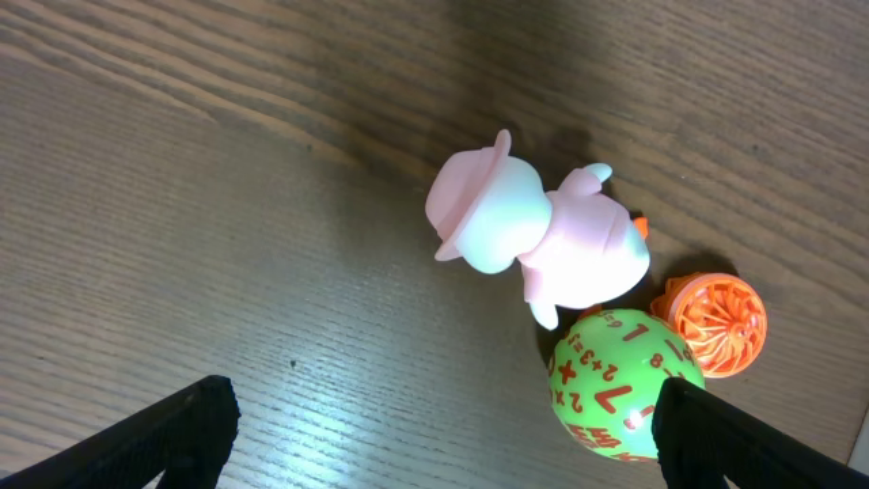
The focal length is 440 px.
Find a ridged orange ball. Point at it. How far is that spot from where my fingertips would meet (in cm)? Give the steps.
Where the fingertips would meet: at (432, 400), depth ≈ 9.5 cm
Ridged orange ball: at (713, 322), depth ≈ 21.4 cm
Ahead = object depth - fingertip depth = 21.4 - 9.5 = 11.9 cm
Right of the fingertips ≈ 13.6 cm
Down from the fingertips ≈ 0.4 cm
Total distance = sqrt(ahead^2 + right^2 + down^2) = sqrt(11.9^2 + 13.6^2 + 0.4^2) = 18.1 cm
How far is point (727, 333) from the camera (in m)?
0.213
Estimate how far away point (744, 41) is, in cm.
24.3
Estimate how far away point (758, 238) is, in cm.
24.5
